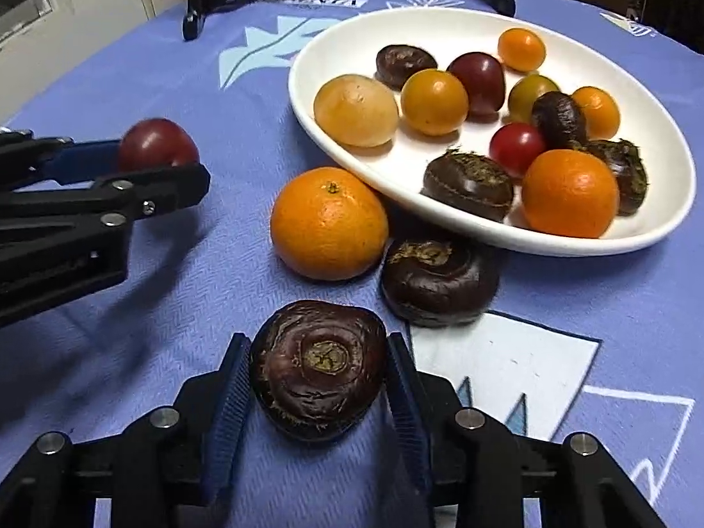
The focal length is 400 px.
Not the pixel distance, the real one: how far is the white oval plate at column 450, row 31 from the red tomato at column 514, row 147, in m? Around 0.171 m.
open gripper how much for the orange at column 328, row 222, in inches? Maybe 1.8 in.
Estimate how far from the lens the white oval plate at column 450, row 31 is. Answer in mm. The camera is 277 mm from the white oval plate at column 450, row 31.
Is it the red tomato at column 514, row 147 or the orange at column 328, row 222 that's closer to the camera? The orange is nearer the lens.
